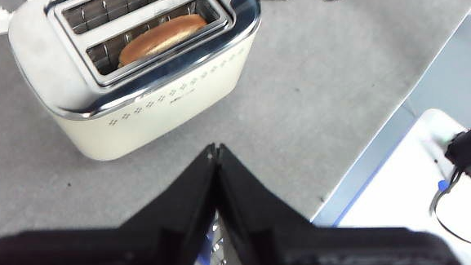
[request] If I tell you to grab whichever is farther left in the image, which do you take, the bread at x=156, y=40 or the toaster at x=71, y=31?
[reply] the toaster
[request] If the arm's fingers were set just wide enough for the toaster at x=71, y=31, would they be too wide for the bread at x=156, y=40?
[reply] yes
